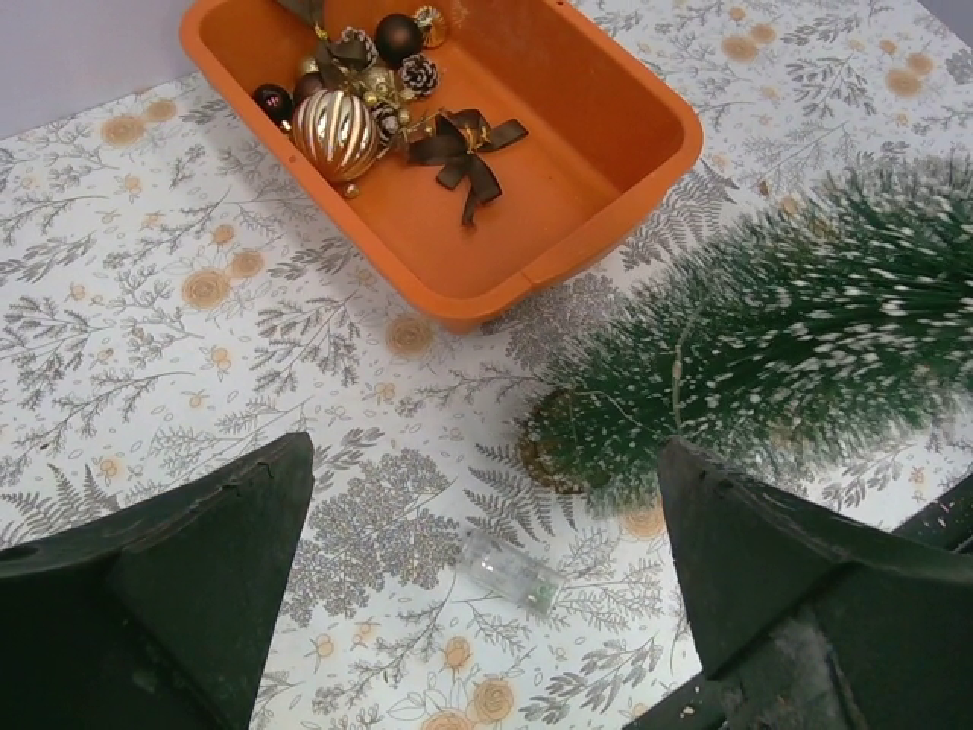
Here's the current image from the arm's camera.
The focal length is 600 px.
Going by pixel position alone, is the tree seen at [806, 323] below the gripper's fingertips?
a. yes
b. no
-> b
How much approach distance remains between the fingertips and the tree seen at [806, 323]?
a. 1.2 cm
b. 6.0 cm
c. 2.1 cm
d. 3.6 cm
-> b
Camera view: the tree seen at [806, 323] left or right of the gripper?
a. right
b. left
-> a
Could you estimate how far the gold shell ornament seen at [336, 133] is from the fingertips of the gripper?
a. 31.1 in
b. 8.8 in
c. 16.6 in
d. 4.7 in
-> c
